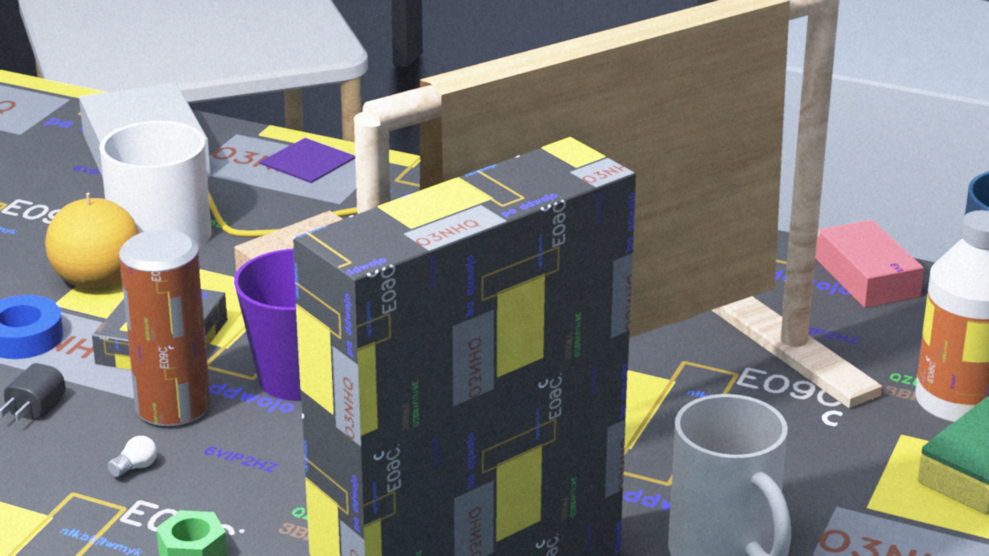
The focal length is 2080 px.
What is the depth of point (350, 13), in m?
4.173
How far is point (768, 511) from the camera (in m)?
1.296
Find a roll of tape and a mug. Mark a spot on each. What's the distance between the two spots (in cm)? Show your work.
Roll of tape: at (33, 326), depth ~ 153.8 cm
Mug: at (161, 185), depth ~ 162.9 cm
Gap across the image ~ 13.5 cm
Depth gap = 162.9 - 153.8 = 9.1 cm
Straight-line distance = sqrt(gap across the image**2 + depth gap**2) = sqrt(13.5**2 + 9.1**2) = 16.3 cm
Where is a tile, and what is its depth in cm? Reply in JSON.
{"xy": [307, 160], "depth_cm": 180.6}
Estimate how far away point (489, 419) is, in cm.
117.8
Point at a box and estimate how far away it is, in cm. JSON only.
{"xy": [869, 263], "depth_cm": 160.3}
